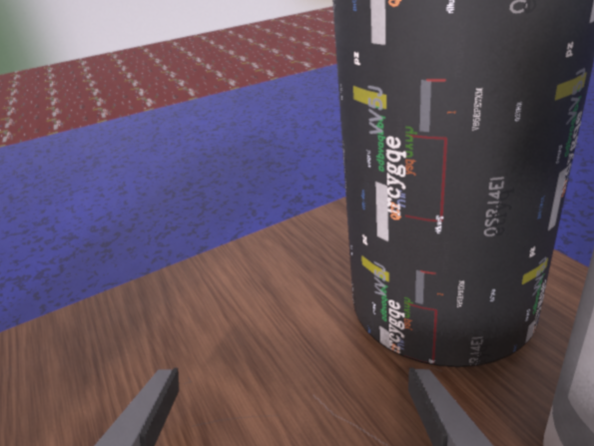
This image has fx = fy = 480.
Which of the two, pixel (127,357) or the can near (458,155), is further from the camera? -> pixel (127,357)
Who's farther from the camera here, pixel (293,260) or pixel (102,170)? -> pixel (102,170)
From where this photo was taken, how far away is pixel (48,142)? -> 39.1 cm
Measure the straight-line distance from pixel (90,199) to the can near (458,155). -> 24.5 cm
Calculate the distance from pixel (127,357) to pixel (48,142). -> 27.8 cm
In three-dimensional space, how far apart are pixel (293,260) and pixel (178,248)? -> 6.1 cm
Range to pixel (178,248)? -> 23.8 cm
